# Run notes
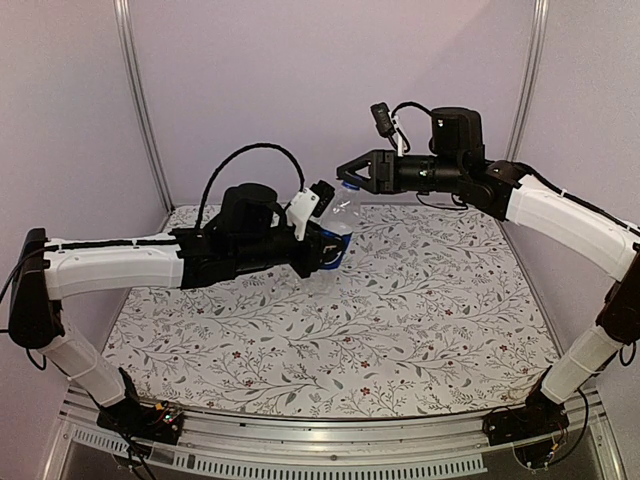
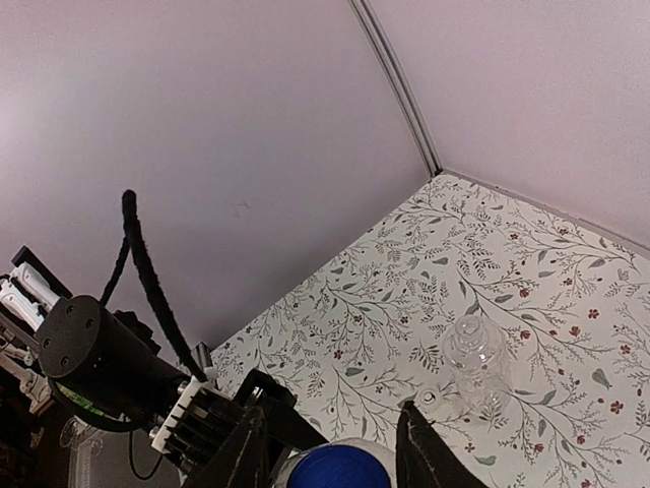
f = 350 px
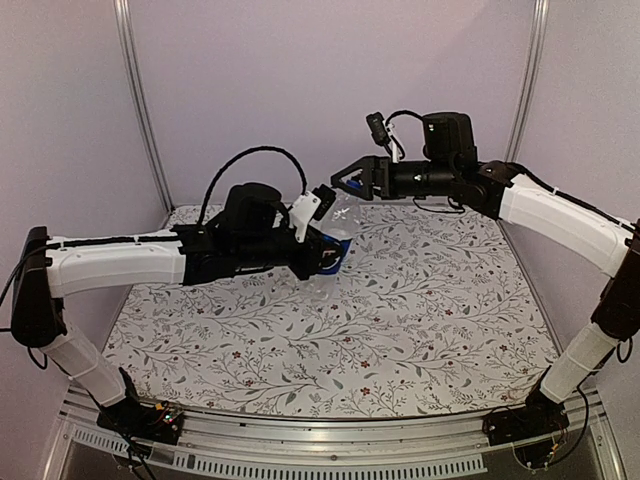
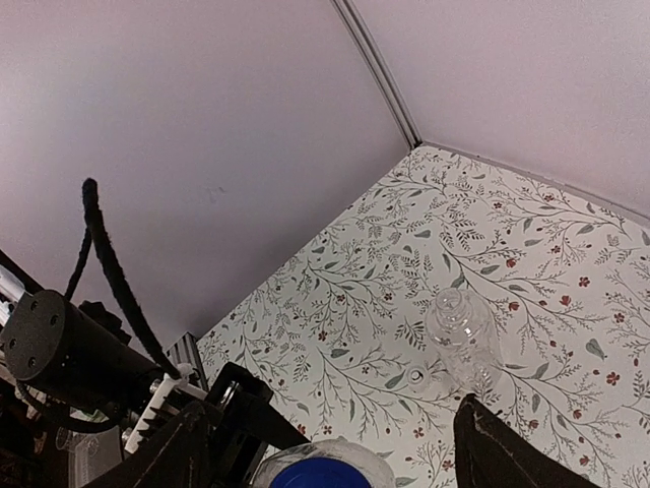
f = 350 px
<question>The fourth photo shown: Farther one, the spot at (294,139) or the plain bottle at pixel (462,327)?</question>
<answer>spot at (294,139)</answer>
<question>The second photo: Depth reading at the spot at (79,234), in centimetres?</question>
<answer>57.1</answer>
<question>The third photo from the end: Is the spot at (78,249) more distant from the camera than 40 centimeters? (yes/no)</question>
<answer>Yes</answer>
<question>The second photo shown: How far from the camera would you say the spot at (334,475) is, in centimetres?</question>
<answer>7.8</answer>
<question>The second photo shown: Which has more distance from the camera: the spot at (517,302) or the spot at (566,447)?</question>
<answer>spot at (517,302)</answer>
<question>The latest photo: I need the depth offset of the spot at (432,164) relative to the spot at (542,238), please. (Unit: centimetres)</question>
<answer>25.8</answer>
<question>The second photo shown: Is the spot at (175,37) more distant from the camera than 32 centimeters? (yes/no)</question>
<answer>Yes</answer>
